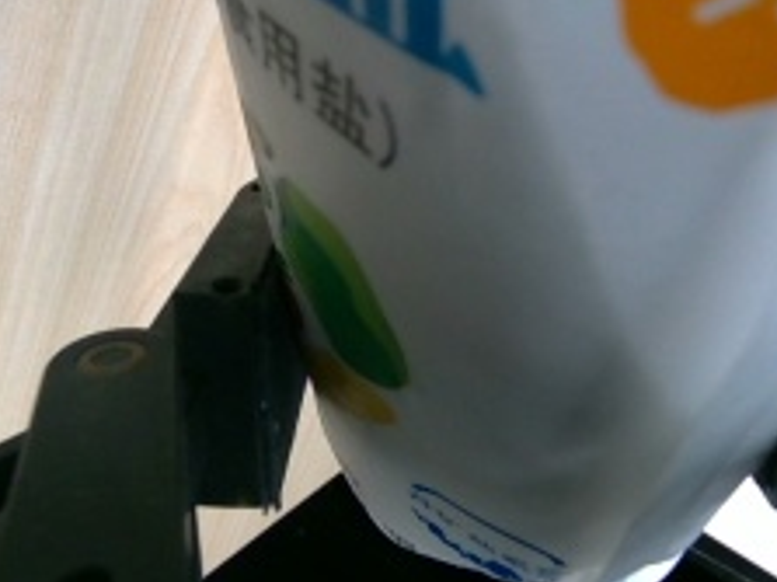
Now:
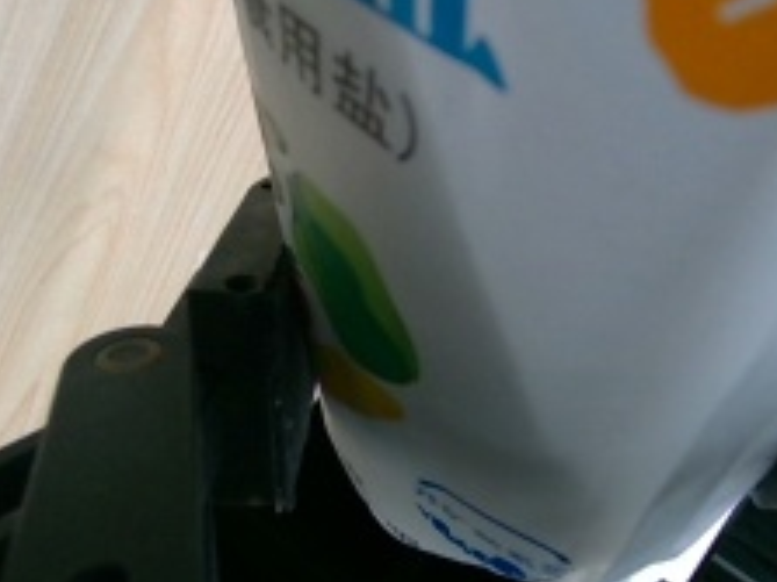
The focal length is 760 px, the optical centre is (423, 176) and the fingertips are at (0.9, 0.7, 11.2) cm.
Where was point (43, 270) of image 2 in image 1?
[134, 308]
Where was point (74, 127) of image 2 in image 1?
[151, 169]
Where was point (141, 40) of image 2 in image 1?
[205, 79]
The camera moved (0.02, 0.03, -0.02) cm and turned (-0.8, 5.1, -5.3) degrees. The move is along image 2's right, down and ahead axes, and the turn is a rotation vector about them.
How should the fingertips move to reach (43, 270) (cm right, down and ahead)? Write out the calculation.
Same point in image 1: (134, 308)
Lens distortion: small
Corrected for the turn = (134, 308) rotated by (0.8, -5.1, 5.3) degrees = (43, 271)
Disparity in y = 271 − 270 = 1 px, too small to triangulate
Estimated depth ≈ 24.4 cm
Right of the camera = (x − centre x) × depth / focal length = (43 − 423) × 24.4 / 760 = -12.2 cm
Down from the camera = (y − centre y) × depth / focal length = (270 − 176) × 24.4 / 760 = 3.0 cm
Offset = (right, down, depth) − fingertips = (-12.2, 3.0, 24.4) − (0.9, 0.7, 11.2) = (-13.1, 2.3, 13.2) cm
Between the fingers? no
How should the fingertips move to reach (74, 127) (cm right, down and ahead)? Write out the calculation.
Same point in image 1: (151, 169)
Lens distortion: small
Corrected for the turn = (151, 169) rotated by (0.8, -5.1, 5.3) degrees = (74, 129)
Disparity in y = 129 − 127 = 2 px, too small to triangulate
Estimated depth ≈ 22.3 cm
Right of the camera = (x − centre x) × depth / focal length = (74 − 423) × 22.3 / 760 = -10.2 cm
Down from the camera = (y − centre y) × depth / focal length = (127 − 176) × 22.3 / 760 = -1.4 cm
Offset = (right, down, depth) − fingertips = (-10.2, -1.4, 22.3) − (0.9, 0.7, 11.2) = (-11.1, -2.1, 11.1) cm
Between the fingers? no
